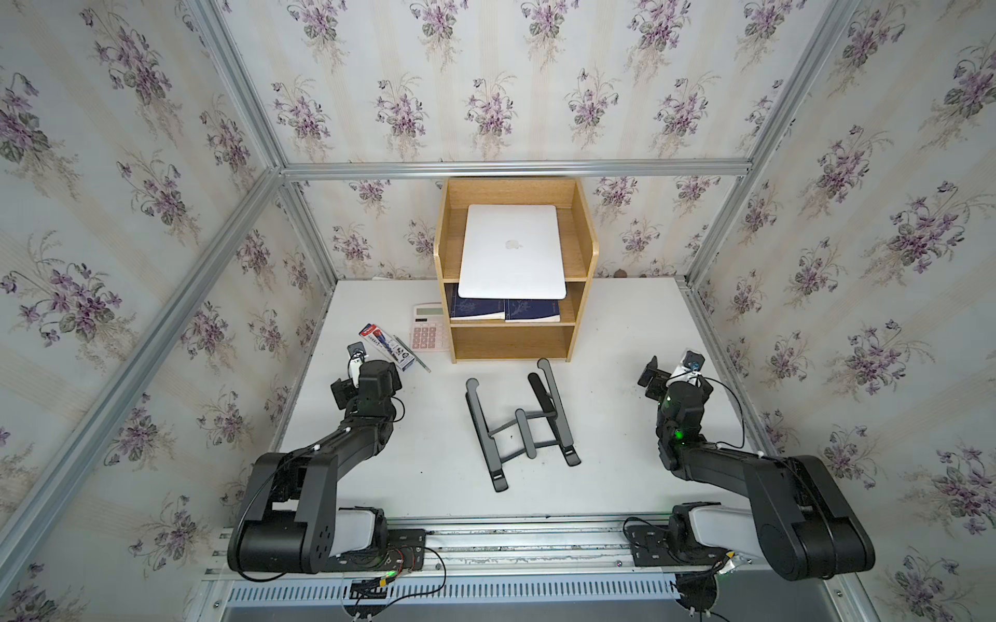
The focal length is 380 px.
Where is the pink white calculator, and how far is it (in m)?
(428, 327), 1.081 m
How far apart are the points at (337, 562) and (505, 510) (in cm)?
33.6
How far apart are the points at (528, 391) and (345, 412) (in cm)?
45.5
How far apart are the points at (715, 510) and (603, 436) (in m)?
0.30
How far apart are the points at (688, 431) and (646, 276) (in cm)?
67.7
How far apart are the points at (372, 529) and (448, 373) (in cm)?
43.6
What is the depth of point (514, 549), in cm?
76.0
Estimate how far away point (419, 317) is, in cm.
110.6
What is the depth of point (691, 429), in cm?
69.3
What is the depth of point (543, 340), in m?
1.06
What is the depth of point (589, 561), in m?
0.74
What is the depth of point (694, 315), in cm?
116.5
